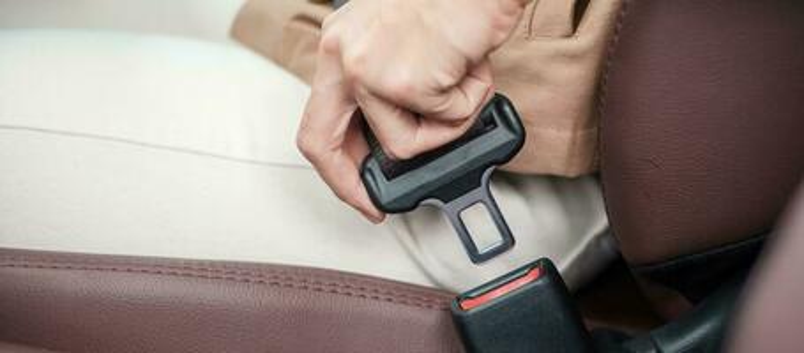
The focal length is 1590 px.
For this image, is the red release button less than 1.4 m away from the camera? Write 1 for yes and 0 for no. 1
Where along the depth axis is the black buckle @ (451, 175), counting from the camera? 0.63 m
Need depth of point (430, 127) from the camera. 0.62 m
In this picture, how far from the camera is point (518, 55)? 0.66 m
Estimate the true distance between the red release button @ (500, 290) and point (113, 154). 0.18 m
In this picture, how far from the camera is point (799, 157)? 0.61 m
